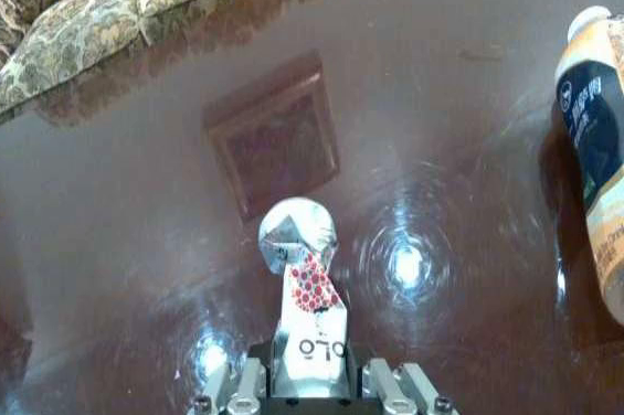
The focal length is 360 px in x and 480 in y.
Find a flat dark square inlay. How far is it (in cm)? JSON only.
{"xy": [278, 151], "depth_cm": 40.8}
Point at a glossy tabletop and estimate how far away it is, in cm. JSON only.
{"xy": [156, 235], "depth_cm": 39.3}
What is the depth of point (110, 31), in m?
1.014
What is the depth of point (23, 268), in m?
0.432
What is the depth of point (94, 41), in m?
1.010
